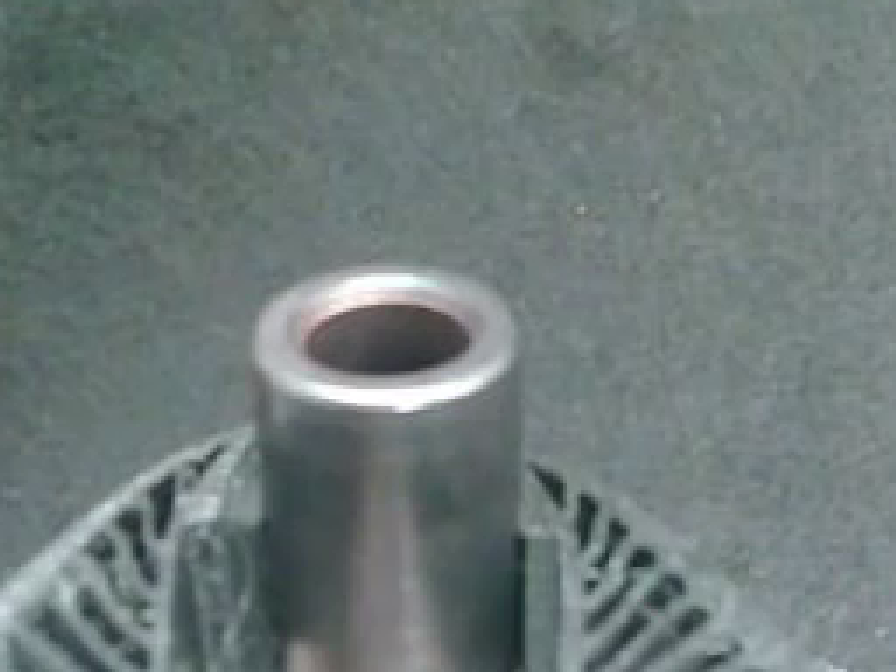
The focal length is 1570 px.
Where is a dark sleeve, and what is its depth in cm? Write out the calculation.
Location: (379, 474)
Edges: (265, 541), (520, 530)
Size in the image = sqrt((520 - 265)^2 + (541 - 530)^2) = 255 px
Real size ≈ 2.0 cm
Distance = focal length * real size / size in the image = 1570 * 2.0 / 255 = 12.3 cm
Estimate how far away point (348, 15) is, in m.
0.231
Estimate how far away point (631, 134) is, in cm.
22.7
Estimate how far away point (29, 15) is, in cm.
23.4
